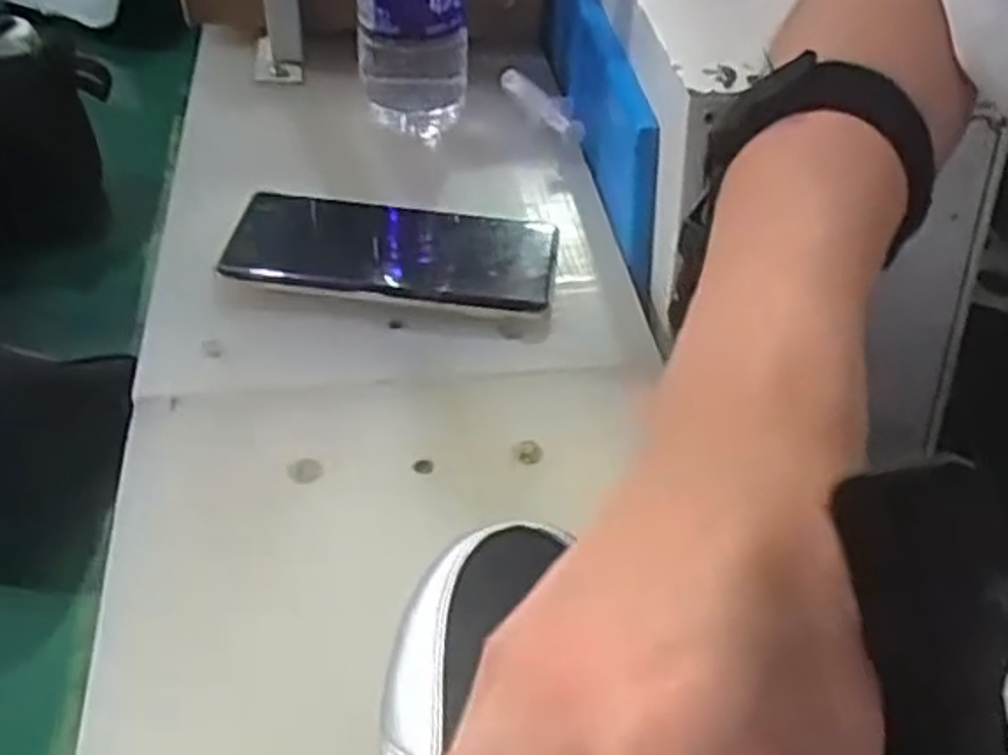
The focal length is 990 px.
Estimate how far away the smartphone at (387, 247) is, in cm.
50.4
